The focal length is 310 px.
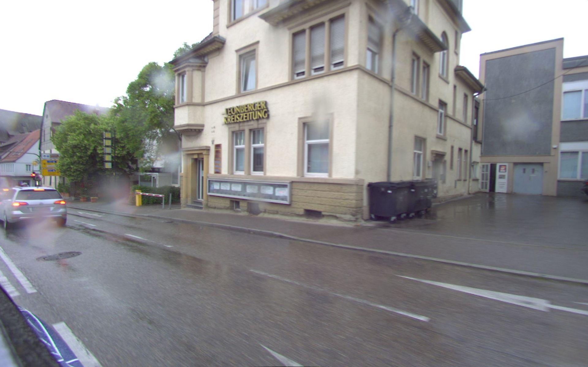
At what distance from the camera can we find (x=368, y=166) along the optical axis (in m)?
10.2

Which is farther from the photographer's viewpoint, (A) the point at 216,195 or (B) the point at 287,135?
(A) the point at 216,195

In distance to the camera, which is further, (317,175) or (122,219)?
(122,219)

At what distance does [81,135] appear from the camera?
3236cm

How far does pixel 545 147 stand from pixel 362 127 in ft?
59.5

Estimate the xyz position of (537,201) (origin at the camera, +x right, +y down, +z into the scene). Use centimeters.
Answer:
(1687, 128, 2082)

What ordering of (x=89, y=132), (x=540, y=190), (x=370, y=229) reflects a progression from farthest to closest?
(x=89, y=132) > (x=540, y=190) > (x=370, y=229)

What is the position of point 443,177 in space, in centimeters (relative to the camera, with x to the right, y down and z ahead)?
(809, -27, 1608)

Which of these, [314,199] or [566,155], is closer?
[314,199]

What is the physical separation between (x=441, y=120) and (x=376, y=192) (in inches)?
358

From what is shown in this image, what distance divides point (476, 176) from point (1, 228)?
88.2ft

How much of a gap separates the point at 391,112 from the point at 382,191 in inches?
126

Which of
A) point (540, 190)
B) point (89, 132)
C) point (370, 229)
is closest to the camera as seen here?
point (370, 229)

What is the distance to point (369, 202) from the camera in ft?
33.9

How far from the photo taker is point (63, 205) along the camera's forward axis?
10.9 meters

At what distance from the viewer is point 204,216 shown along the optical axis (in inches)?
515

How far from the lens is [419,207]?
35.1 feet

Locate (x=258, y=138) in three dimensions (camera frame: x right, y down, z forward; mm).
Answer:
(-1353, -1867, 13310)

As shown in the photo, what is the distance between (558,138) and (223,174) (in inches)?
846

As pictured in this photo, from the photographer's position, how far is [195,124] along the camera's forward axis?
50.7 ft

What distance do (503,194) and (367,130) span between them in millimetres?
17661

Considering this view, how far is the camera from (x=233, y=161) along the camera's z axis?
14.1 m

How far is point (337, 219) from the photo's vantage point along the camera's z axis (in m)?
10.2
